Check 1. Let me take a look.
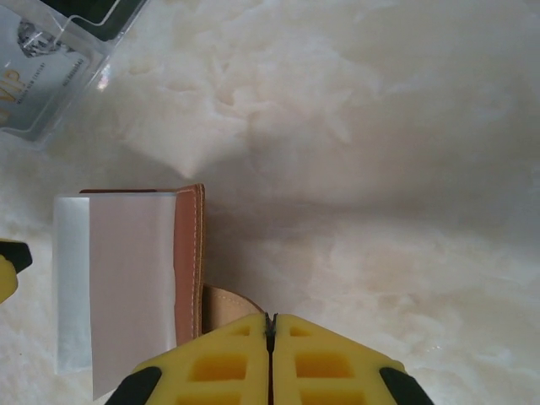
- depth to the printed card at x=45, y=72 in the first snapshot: 0.227 metres.
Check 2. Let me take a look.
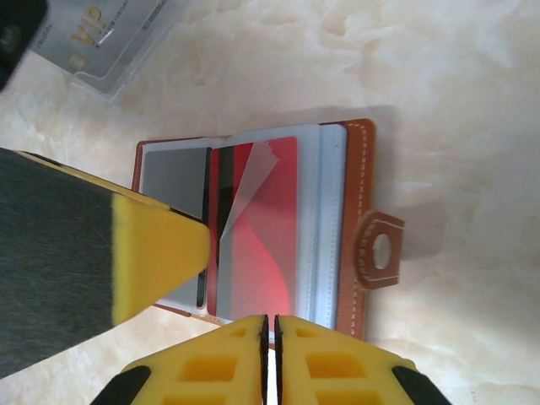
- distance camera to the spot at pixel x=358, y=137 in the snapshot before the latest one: 0.159 metres.
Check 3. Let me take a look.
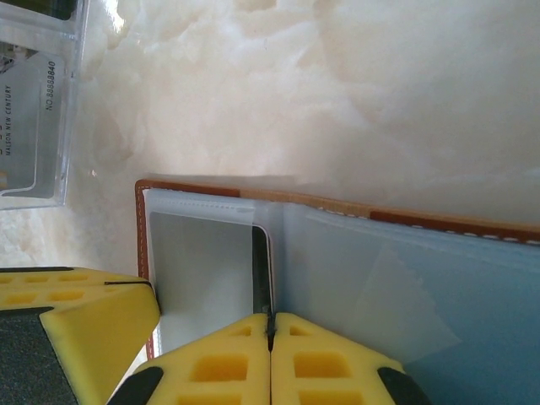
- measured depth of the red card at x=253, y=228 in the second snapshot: 0.156 metres.
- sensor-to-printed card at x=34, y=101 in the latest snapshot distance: 0.162 metres.
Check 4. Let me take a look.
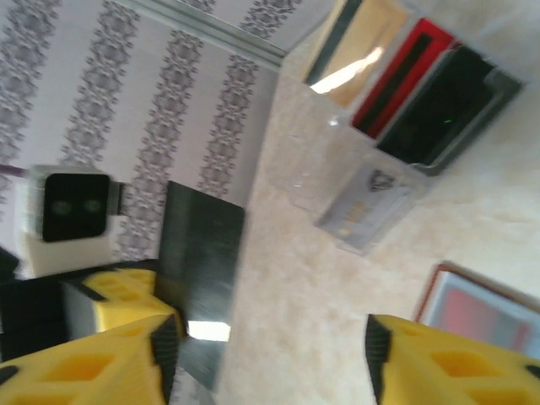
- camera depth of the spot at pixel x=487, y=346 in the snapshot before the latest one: 0.066 metres.
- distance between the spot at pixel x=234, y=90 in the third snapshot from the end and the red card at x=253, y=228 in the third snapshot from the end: 0.082 metres.
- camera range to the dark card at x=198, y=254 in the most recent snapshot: 0.146 metres.
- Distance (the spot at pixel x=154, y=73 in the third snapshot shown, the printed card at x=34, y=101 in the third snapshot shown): 0.085 metres.
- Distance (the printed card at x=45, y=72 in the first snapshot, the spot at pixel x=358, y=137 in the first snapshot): 0.217 metres.
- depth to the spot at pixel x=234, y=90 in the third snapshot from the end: 0.186 metres.
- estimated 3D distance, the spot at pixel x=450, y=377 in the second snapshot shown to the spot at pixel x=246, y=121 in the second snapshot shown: 0.148 metres.
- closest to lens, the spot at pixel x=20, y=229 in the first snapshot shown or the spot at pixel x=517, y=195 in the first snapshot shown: The spot at pixel x=517, y=195 in the first snapshot shown.
